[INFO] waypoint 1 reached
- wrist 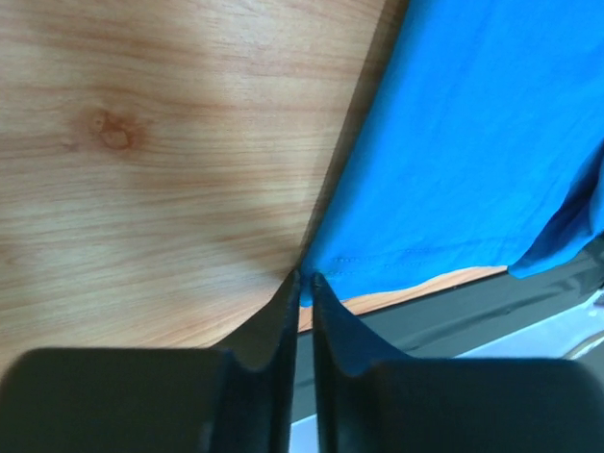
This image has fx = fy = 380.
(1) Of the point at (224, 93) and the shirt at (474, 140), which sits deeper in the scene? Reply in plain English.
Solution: The more distant is the shirt at (474, 140).
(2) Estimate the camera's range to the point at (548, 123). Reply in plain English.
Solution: It's roughly 0.144 m from the lens.
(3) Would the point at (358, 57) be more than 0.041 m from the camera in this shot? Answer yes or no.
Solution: Yes.
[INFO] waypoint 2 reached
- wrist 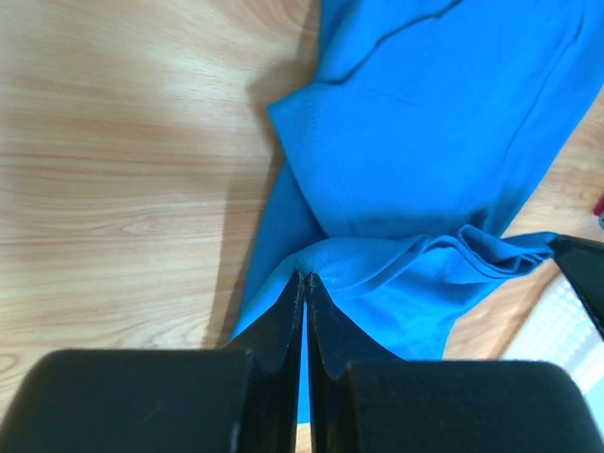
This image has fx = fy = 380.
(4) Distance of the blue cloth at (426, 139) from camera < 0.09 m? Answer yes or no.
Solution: No.
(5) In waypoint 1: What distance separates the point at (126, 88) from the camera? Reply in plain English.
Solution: Roughly 0.078 m.
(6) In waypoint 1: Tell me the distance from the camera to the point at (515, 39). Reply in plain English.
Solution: It's roughly 0.107 m from the lens.
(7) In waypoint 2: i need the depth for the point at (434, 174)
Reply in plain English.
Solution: The camera is 0.216 m from the point at (434, 174).
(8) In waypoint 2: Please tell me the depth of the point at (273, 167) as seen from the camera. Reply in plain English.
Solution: Somewhere near 0.166 m.
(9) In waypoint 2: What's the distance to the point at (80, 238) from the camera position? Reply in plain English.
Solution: Looks like 0.140 m.
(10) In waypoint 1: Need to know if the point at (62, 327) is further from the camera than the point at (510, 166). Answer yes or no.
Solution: No.
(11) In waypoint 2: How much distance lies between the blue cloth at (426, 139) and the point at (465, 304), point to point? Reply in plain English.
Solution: Straight line: 0.124 m.
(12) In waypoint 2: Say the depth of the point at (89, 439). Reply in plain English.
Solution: Depth: 0.029 m.
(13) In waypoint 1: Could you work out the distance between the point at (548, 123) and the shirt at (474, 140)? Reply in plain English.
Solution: Approximately 0.038 m.
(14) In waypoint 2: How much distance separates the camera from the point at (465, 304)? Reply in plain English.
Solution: It's roughly 0.256 m from the lens.
